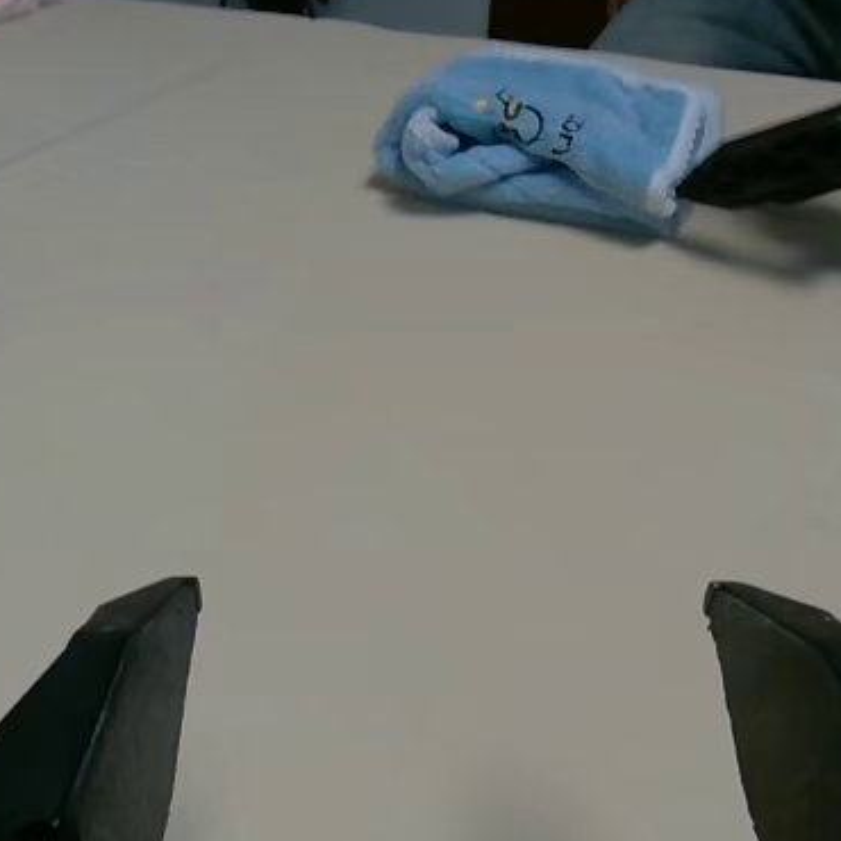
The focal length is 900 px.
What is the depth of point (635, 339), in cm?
35.4
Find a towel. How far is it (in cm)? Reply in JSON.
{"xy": [551, 135], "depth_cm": 41.8}
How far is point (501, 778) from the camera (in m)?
0.205
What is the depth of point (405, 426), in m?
0.308
